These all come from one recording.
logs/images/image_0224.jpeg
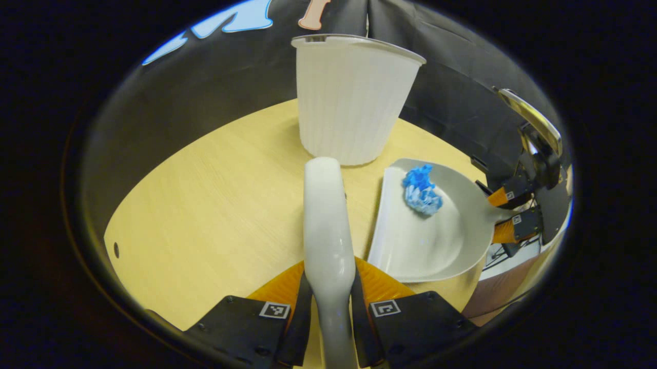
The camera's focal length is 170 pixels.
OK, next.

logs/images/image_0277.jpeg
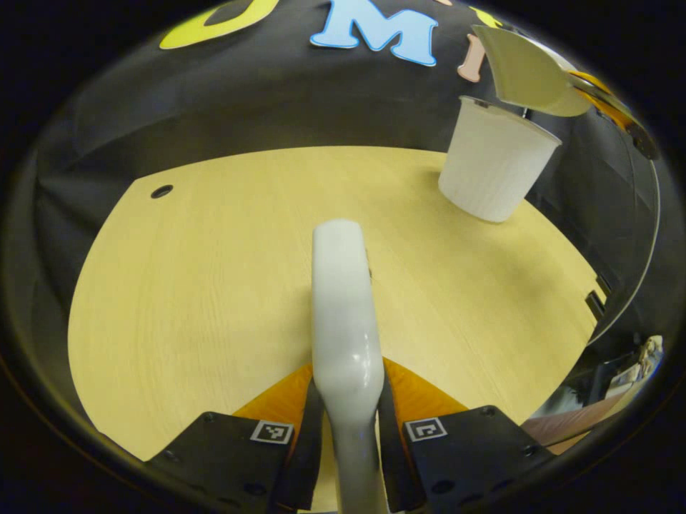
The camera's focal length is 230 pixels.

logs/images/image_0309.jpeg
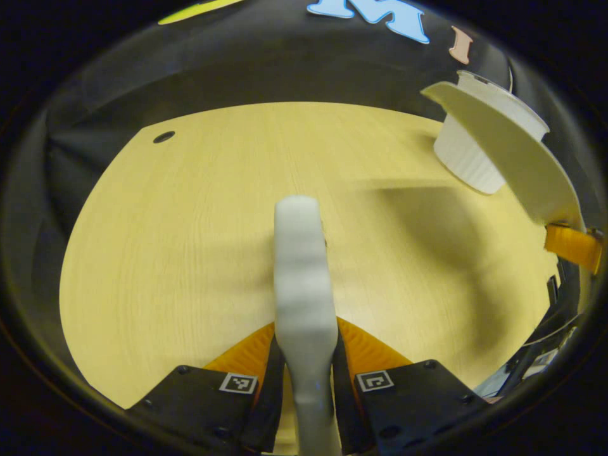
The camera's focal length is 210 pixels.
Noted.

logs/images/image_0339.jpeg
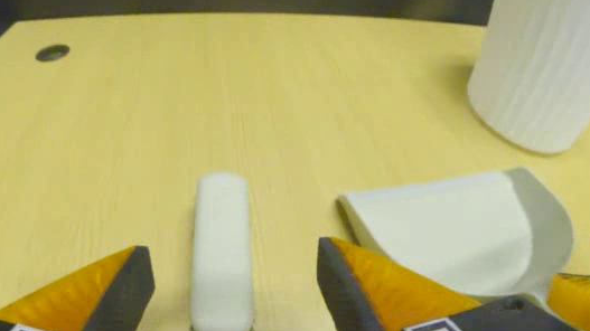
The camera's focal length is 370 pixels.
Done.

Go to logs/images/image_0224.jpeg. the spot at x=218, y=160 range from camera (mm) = 246
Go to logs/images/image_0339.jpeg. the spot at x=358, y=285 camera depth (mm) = 111
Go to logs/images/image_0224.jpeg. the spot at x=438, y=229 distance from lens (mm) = 217
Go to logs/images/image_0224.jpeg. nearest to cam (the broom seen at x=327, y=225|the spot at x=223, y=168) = broom seen at x=327, y=225
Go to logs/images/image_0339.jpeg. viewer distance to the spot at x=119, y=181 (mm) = 258
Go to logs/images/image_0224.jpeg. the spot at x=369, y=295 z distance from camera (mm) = 77
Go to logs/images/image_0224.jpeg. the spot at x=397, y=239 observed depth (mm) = 205
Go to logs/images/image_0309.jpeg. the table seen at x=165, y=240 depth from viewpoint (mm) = 190
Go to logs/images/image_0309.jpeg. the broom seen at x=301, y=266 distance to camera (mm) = 120
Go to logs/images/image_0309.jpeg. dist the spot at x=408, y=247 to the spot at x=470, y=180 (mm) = 246
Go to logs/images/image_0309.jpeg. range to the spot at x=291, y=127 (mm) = 332
